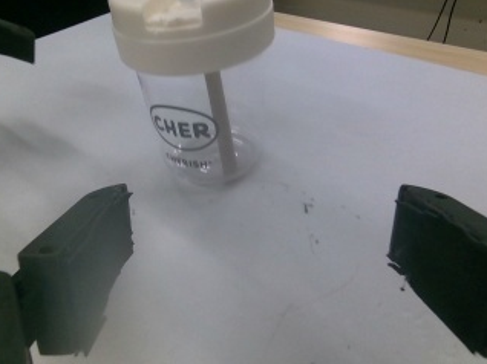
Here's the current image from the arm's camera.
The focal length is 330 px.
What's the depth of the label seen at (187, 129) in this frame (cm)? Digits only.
18.1
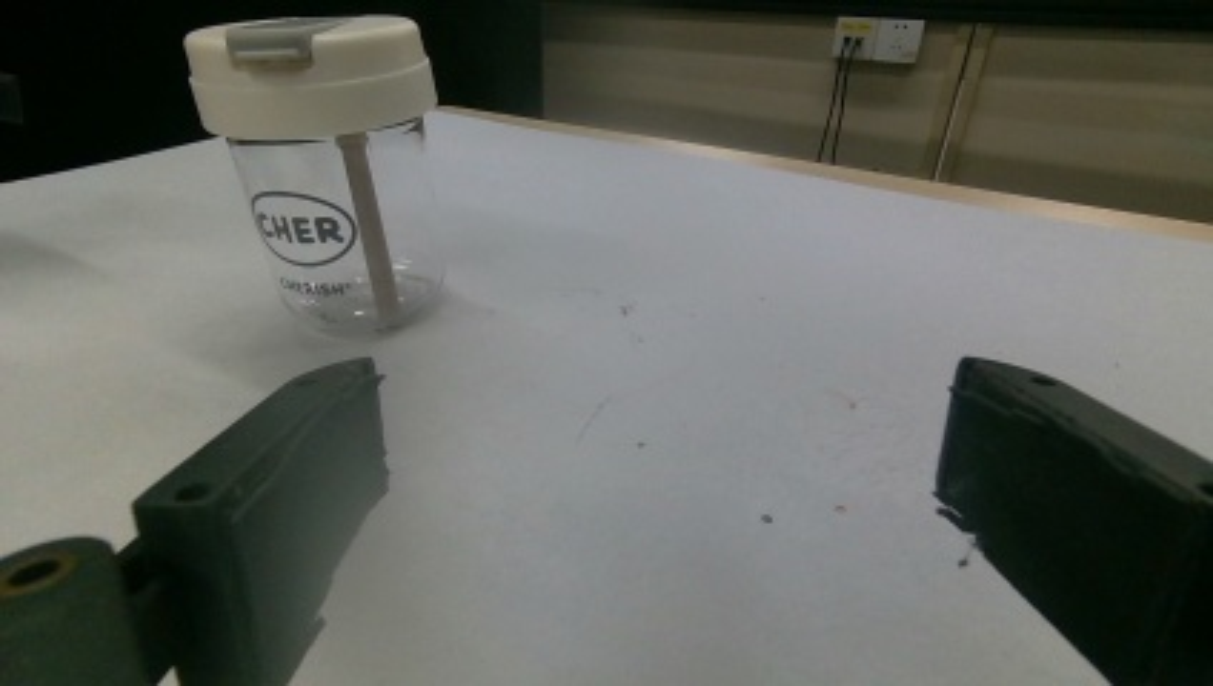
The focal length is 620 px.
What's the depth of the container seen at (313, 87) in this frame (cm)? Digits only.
20.0
